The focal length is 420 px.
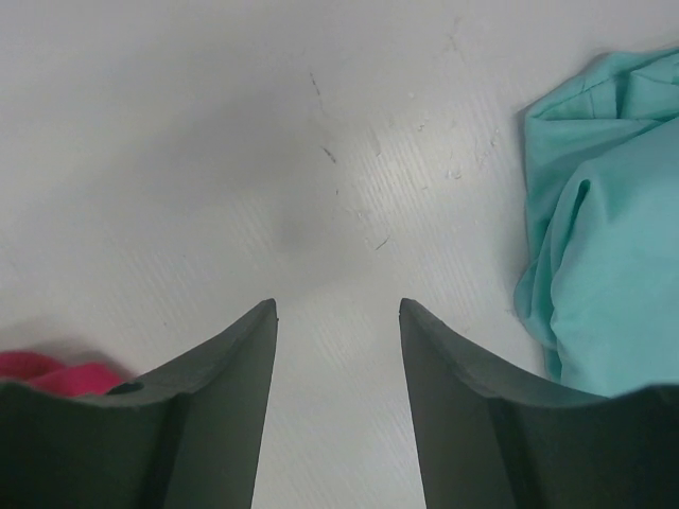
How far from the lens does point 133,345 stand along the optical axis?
0.288m

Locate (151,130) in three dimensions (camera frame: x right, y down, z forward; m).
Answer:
(-0.116, -0.079, 0.251)

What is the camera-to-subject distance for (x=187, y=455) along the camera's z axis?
2.51 inches

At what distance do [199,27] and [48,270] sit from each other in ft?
0.603

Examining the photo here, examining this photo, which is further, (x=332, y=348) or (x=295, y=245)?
(x=332, y=348)

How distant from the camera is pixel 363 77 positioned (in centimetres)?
24.9

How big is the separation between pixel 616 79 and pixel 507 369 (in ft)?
0.816

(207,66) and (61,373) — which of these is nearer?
(207,66)

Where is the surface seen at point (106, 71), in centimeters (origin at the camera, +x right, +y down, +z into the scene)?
(-13.8, -11.1, 24.1)

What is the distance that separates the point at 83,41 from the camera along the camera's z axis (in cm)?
23.7

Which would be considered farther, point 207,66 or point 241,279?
point 241,279

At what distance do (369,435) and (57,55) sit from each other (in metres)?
0.324

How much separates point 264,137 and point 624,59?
0.731ft

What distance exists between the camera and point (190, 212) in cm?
26.5

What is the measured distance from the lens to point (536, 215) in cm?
26.9

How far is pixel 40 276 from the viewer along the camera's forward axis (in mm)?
272

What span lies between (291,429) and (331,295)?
0.112 metres

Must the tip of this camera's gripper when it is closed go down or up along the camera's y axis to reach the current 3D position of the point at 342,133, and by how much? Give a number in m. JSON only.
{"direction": "up", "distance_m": 0.097}

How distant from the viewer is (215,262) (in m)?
0.275

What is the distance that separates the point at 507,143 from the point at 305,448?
26.2 centimetres

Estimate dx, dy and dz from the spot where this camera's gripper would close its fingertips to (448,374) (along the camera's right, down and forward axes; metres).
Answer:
(0.023, 0.006, -0.065)

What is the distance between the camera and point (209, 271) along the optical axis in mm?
276

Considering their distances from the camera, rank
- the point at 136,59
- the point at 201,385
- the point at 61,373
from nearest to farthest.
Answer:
the point at 201,385
the point at 136,59
the point at 61,373

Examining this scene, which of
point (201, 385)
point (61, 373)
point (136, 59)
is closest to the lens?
point (201, 385)

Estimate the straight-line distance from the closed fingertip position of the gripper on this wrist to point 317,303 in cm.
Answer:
13.8

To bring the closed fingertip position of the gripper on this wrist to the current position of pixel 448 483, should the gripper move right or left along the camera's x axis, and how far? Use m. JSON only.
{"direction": "right", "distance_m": 0.023}

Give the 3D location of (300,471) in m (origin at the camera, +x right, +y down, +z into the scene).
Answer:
(-0.031, 0.165, 0.322)
